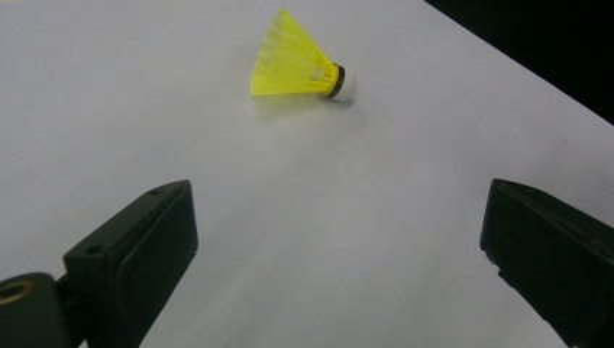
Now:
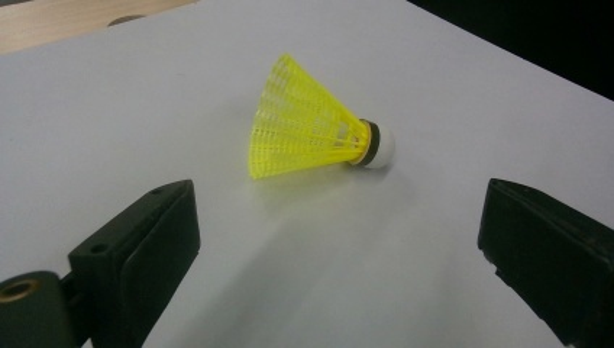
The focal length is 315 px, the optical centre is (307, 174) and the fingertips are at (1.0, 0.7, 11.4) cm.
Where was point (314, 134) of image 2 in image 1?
[298, 67]
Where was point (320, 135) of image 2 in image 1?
[303, 71]
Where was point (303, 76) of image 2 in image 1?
[294, 25]
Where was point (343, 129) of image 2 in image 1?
[320, 68]
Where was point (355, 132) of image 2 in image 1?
[328, 71]
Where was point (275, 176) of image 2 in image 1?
[269, 98]
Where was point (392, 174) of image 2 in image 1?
[354, 107]
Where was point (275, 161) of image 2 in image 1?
[270, 86]
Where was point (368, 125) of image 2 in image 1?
[337, 67]
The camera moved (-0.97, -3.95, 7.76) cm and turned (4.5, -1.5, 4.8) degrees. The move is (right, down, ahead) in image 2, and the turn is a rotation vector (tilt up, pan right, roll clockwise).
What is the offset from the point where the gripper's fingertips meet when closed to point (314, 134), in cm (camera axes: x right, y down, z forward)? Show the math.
In image 1: (298, 67)
Lens distortion: small
Corrected for the turn = (298, 67) rotated by (-4.5, 1.5, -4.8) degrees = (299, 95)
Disparity in y = 95 - 134 = -39 px
Pixels from centre = 95 - 174 = -79 px
Depth = (focal length * move down - pixels from centre * move ahead) / disparity = (315 * (-3.95) - (-79) * 7.76) / (-39) = (-1244.25 - (-613.04)) / (-39) = -631.21 / (-39) = 16.2 cm
Right of the camera = (x - centre x) * depth / focal length = (314 - 307) * 16.2 / 315 = 0.4 cm
Down from the camera = (y - centre y) * depth / focal length = (134 - 174) * 16.2 / 315 = -2.1 cm
From the fingertips = (right, down, depth) - fingertips = (0.4, -2.1, 16.2) - (1.0, 0.7, 11.4) = (-0.6, -2.8, 4.8) cm
Between the fingers? no
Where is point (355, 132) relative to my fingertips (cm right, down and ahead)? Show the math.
In image 1: (328, 71)
Lens distortion: small
Corrected for the turn = (328, 71) rotated by (-4.5, 1.5, -4.8) degrees = (328, 96)
Disparity in y = 96 - 132 = -36 px
Pixels from centre = 96 - 174 = -78 px
Depth = (focal length * move down - pixels from centre * move ahead) / disparity = (315 * (-3.95) - (-78) * 7.76) / (-36) = (-1244.25 - (-605.28)) / (-36) = -638.97 / (-36) = 17.7 cm
Right of the camera = (x - centre x) * depth / focal length = (355 - 307) * 17.7 / 315 = 2.7 cm
Down from the camera = (y - centre y) * depth / focal length = (132 - 174) * 17.7 / 315 = -2.4 cm
From the fingertips = (right, down, depth) - fingertips = (2.7, -2.4, 17.7) - (1.0, 0.7, 11.4) = (1.7, -3.1, 6.3) cm
Between the fingers? no
